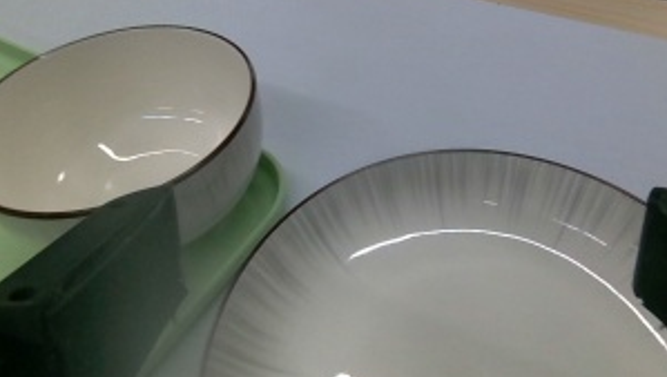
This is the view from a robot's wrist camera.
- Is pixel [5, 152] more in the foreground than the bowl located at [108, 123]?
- Yes.
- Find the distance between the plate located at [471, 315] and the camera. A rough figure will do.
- About 189mm.
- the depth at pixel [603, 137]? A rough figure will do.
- About 256mm.
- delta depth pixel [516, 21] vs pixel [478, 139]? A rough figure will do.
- About 80mm.
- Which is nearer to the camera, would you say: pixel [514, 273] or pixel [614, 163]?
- Pixel [514, 273].
